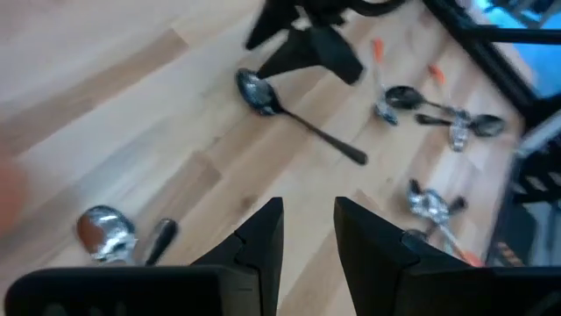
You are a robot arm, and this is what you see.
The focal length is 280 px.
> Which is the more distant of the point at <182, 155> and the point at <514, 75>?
The point at <514, 75>.
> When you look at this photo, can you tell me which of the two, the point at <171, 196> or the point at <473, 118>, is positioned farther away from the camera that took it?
The point at <473, 118>.
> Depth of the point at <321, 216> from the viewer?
Approx. 33 centimeters.
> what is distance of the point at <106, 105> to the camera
Approx. 27 centimeters.
